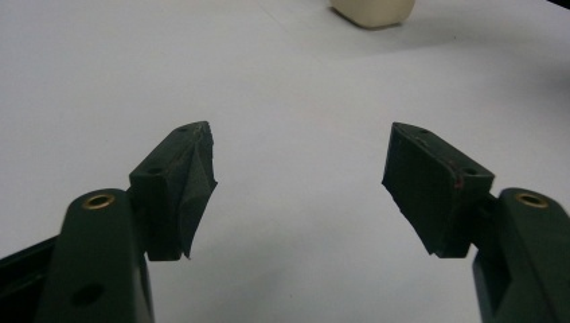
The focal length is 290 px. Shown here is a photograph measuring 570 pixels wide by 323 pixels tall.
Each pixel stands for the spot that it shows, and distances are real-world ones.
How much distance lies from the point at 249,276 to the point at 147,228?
68 millimetres

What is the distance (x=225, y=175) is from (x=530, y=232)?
0.14m

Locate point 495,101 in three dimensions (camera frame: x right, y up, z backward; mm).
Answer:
(192, 55, -264)

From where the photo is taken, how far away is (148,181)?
73 millimetres

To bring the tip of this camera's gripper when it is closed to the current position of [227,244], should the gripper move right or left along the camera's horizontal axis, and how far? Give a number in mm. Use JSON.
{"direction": "left", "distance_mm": 32}

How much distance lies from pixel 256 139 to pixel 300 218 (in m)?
0.06

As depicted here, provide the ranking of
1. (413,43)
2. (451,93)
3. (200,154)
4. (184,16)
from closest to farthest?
(200,154) < (451,93) < (184,16) < (413,43)

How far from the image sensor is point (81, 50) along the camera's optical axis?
0.770ft

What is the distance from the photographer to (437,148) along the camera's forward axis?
87 mm

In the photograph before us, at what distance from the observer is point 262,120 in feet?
0.67

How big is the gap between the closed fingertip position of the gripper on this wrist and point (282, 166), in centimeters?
7.2

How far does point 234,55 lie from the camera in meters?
0.26

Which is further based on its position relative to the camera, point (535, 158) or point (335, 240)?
point (535, 158)

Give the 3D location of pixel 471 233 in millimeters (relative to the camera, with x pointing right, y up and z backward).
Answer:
(50, -19, -78)

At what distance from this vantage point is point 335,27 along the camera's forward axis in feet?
1.07

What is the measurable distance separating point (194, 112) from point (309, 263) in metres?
0.13

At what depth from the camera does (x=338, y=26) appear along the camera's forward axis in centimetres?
32.9

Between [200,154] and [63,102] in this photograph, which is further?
[63,102]

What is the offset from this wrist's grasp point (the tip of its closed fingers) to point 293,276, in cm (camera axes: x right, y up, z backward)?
(-0.1, -5.8, -2.7)

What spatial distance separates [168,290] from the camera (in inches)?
4.89

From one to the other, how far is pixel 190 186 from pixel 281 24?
27.4 centimetres

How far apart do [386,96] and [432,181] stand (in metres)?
0.18

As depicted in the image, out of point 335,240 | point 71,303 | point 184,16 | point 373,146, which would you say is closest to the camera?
point 71,303

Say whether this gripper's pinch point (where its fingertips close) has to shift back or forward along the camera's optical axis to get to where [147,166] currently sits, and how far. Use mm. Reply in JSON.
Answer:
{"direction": "back", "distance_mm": 31}

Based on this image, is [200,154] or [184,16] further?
[184,16]

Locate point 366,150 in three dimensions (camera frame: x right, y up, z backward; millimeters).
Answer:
(55, 8, -198)

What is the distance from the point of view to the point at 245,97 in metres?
0.22
